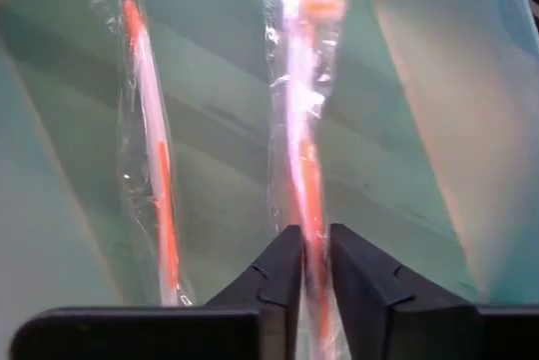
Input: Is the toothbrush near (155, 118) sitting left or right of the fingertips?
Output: left
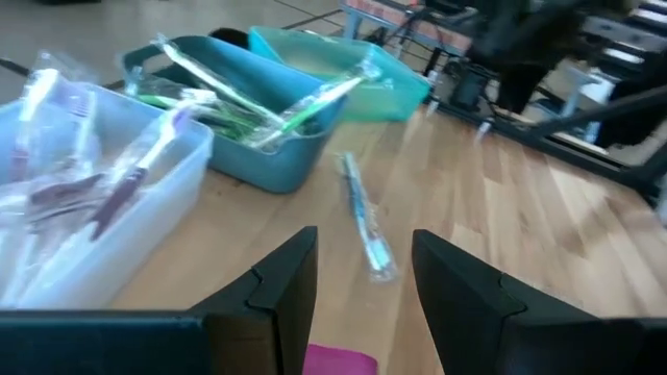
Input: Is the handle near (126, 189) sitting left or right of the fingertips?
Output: left
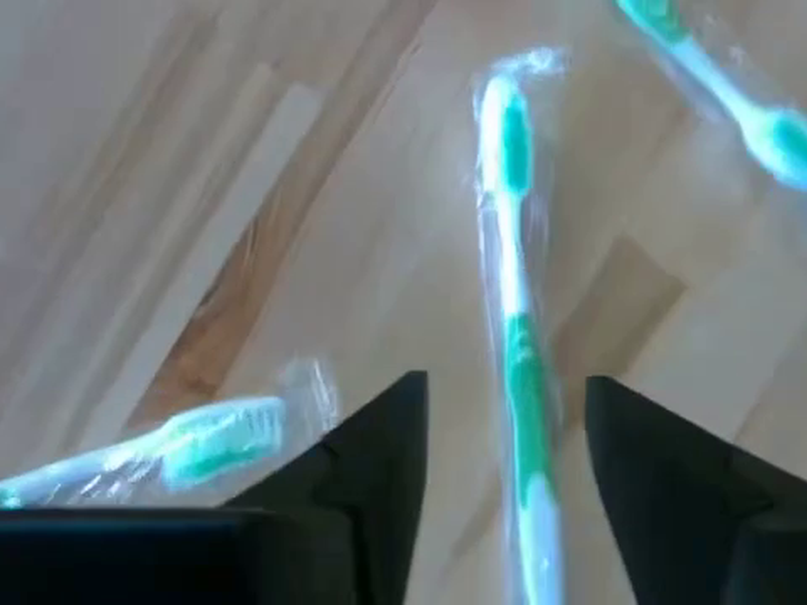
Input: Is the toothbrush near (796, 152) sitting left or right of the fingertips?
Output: right
